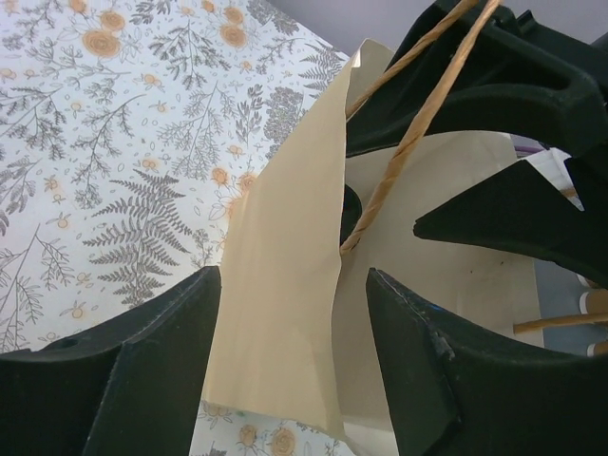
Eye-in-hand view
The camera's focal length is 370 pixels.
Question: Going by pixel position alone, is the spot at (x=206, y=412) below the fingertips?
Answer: Yes.

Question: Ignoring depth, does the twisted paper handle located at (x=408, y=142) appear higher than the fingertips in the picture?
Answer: Yes.

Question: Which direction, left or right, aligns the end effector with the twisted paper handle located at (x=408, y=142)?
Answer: Right.

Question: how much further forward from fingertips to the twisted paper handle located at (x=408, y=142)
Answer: 1.8 in.

